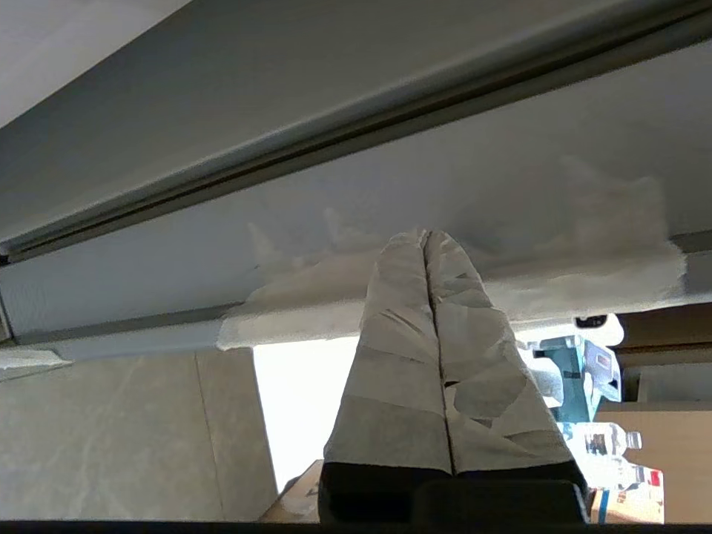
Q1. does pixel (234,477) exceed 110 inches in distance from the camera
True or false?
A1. false

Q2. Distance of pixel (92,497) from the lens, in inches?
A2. 42.3 inches

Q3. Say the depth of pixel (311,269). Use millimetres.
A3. 193 millimetres

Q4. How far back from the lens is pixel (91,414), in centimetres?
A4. 110.3 centimetres

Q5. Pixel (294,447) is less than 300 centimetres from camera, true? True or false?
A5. true

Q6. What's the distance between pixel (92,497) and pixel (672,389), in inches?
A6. 76.9 inches

